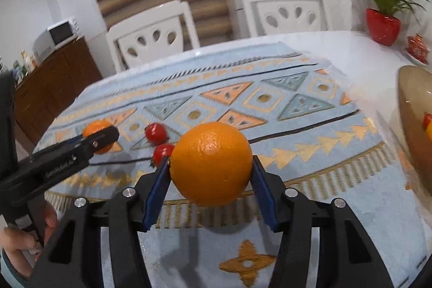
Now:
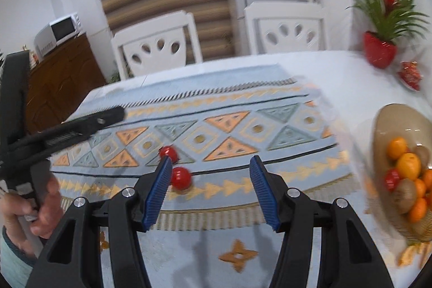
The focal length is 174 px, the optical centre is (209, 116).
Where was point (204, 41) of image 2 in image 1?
[203, 39]
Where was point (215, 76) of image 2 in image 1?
[213, 57]
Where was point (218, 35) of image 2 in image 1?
[218, 32]
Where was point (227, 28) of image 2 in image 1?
[226, 24]
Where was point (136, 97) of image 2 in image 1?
[128, 84]
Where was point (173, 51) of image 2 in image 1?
[169, 42]
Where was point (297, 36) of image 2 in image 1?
[298, 18]
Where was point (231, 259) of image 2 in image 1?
[238, 268]
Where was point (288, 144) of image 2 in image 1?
[302, 112]
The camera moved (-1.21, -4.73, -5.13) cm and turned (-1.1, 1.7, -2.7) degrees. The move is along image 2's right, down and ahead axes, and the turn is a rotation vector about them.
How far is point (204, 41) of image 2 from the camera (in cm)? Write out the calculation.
In image 1: (203, 39)
Lens distortion: too large to triangulate
Depth by eye ≈ 168.2 cm
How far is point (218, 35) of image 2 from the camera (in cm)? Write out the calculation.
In image 1: (218, 32)
Lens distortion: too large to triangulate
Depth by eye ≈ 163.8 cm
